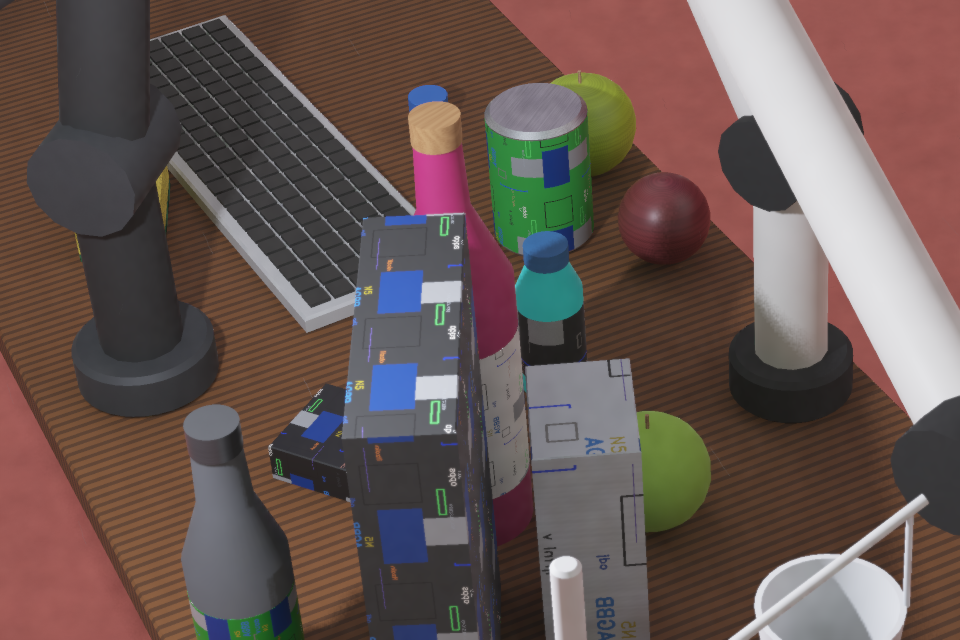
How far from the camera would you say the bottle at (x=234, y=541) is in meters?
Its depth is about 1.32 meters.
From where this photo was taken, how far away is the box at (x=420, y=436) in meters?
1.20 meters from the camera.
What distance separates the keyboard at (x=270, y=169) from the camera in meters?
Around 1.89 meters.
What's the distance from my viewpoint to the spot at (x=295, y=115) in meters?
It's 1.95 meters away.
